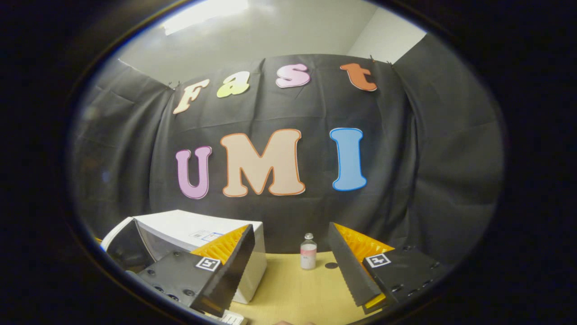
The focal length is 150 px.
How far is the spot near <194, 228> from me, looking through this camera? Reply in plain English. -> I'd estimate 32.1 centimetres.
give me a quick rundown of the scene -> Fisheye view of a light wood tabletop in front of a black cloth backdrop with big colourful letters spelling "Fast UMI". A small labelled bottle stands between two open gripper jaws that have orange-yellow inner parts and black-and-white markers. A white box-like object sits on the left.
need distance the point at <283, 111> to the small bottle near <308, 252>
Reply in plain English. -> They're about 66.9 centimetres apart.
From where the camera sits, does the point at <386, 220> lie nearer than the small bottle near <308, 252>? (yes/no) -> No
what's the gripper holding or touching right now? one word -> Nothing
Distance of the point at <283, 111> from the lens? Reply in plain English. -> It's 62.7 centimetres away.
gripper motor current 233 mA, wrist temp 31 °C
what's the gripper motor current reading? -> 233 mA
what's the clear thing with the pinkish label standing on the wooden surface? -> A small bottle
